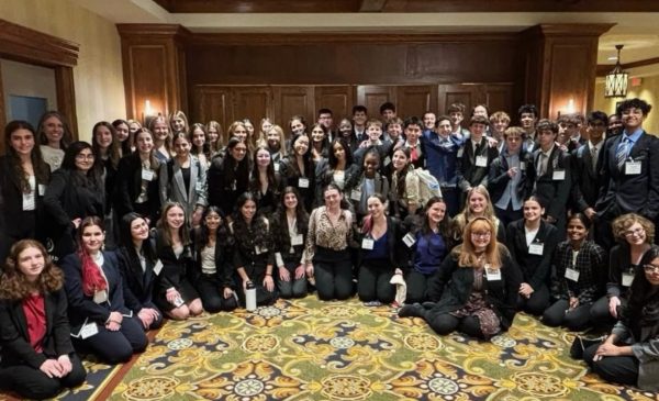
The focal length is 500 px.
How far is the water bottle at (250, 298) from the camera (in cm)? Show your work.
Edge pixels: (249, 281), (251, 311)
Physical span ≈ 24.6 cm
Apparent span = sqrt((251 - 249)^2 + (311 - 281)^2) = 30 px
Depth = focal length * physical span / apparent span = 500 * 24.6 / 30 = 410.0 cm
